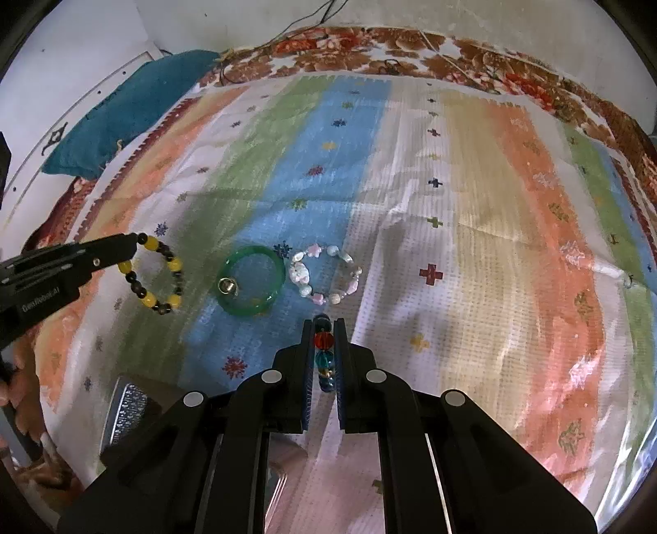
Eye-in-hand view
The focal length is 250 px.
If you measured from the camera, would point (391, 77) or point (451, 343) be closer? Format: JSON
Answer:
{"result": "point (451, 343)"}
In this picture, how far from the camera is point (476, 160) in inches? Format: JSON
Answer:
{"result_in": 10.4}
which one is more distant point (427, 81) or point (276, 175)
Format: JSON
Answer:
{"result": "point (427, 81)"}
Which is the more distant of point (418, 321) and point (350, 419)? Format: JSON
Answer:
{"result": "point (418, 321)"}
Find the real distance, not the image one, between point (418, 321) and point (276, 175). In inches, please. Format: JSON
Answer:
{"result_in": 9.3}
